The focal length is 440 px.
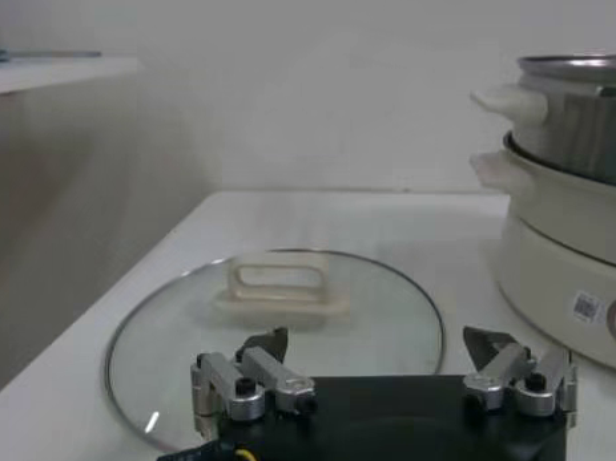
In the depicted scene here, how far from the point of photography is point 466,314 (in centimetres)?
39.8

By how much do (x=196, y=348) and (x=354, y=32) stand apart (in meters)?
0.488

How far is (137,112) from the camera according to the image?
726mm

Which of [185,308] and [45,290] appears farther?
[45,290]

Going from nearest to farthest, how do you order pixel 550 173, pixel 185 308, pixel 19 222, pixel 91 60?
1. pixel 550 173
2. pixel 185 308
3. pixel 91 60
4. pixel 19 222

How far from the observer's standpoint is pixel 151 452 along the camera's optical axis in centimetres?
28.7

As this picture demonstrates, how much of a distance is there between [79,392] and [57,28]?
1.925ft

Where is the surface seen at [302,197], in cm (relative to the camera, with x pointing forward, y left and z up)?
(70.1, 0.7, 5.3)

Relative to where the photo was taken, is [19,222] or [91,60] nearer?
[91,60]

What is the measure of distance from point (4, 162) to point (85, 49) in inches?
9.99

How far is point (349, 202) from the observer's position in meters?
0.675

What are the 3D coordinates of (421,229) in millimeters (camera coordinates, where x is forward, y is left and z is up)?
(576, -153, 2)

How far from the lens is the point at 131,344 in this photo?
38.8cm

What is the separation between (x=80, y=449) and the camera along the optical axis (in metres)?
0.295

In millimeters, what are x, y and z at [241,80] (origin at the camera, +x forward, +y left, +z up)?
(682, 100, 229)

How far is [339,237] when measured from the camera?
56.6 cm

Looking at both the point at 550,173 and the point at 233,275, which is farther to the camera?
the point at 233,275

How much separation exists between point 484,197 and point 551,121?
38.2 cm

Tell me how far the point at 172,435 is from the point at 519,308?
297mm

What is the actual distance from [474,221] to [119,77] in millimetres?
582

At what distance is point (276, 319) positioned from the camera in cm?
40.7

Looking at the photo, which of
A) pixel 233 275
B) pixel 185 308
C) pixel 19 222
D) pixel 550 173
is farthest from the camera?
pixel 19 222

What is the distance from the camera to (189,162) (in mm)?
747
